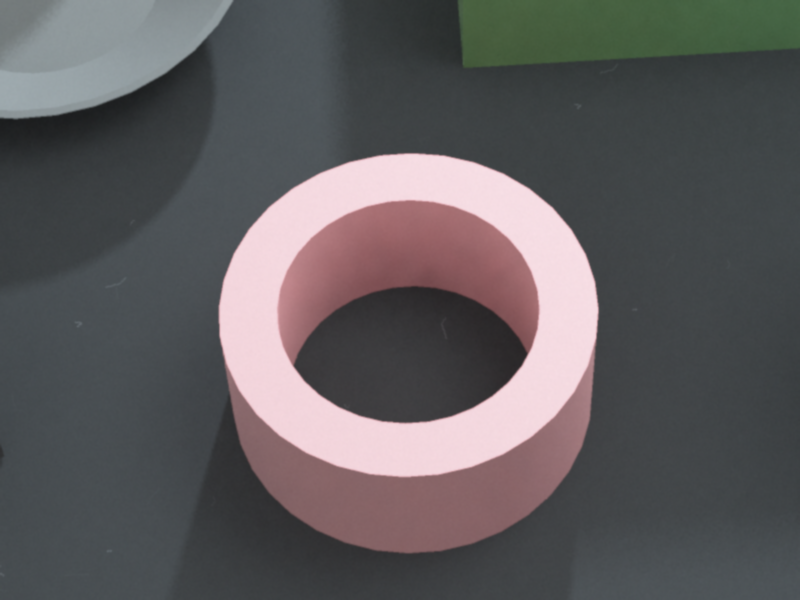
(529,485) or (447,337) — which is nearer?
(529,485)

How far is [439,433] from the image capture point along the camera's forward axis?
2.254 feet

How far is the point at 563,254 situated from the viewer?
0.717 meters

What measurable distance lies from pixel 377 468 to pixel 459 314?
9.6 centimetres

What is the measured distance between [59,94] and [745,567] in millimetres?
268

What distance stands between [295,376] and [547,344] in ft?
0.238

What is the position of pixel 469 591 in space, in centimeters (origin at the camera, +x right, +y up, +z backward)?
(2.0, -8.5, -71.4)

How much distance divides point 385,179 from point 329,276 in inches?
1.44

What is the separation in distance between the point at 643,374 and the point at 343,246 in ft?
0.328

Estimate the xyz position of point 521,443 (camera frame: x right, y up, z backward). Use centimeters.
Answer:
(3.4, -4.0, -68.5)

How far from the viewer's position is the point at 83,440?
0.744 m

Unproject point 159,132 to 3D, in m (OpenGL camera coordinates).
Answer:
(-0.079, 0.055, -0.804)

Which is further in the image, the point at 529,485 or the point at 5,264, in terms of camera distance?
the point at 5,264

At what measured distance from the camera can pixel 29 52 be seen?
81.8 centimetres

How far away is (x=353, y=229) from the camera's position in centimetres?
73.5

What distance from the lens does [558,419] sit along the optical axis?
2.277 ft

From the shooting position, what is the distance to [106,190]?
0.792 meters

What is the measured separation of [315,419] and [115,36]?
7.56 inches

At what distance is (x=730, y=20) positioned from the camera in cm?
80.0

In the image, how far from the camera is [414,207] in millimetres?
732
